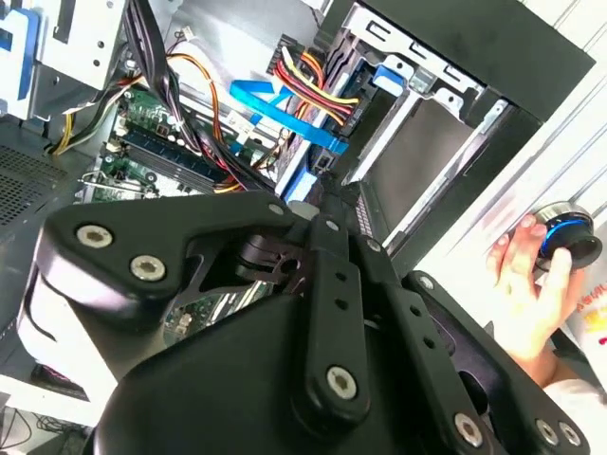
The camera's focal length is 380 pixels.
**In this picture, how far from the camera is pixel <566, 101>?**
0.367 m.

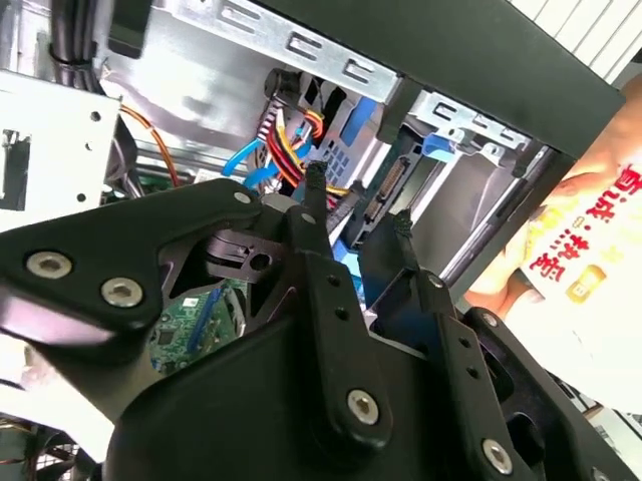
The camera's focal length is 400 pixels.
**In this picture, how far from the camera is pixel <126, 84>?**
0.262 m.

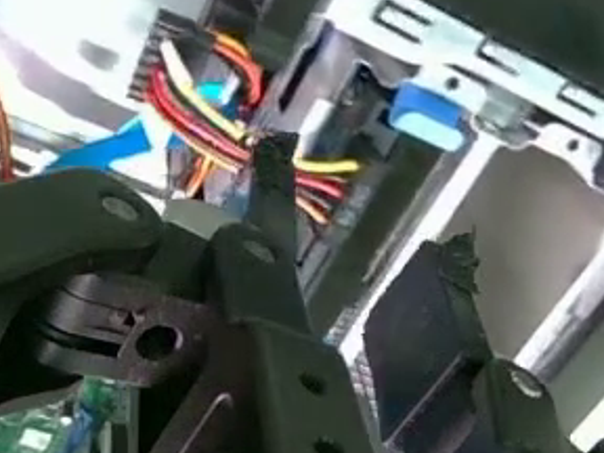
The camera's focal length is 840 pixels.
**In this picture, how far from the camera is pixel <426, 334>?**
0.135 m.

